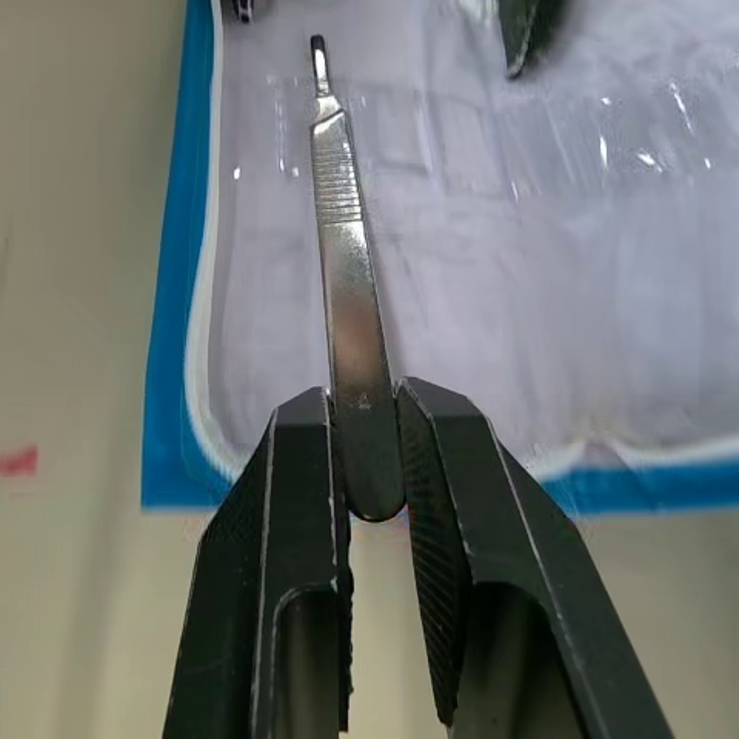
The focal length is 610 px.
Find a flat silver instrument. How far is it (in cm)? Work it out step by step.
Position in the image: (344, 262)
Edge pixels: (322, 280), (374, 276)
Size in the image = √((374 - 322)² + (280 - 276)²) = 52 px
Real size ≈ 1.0 cm
Depth = focal length · real size / size in the image = 610 · 1.0 / 52 = 11.7 cm
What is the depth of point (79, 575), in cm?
12.8
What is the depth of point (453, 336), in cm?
14.3
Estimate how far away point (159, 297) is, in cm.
14.0
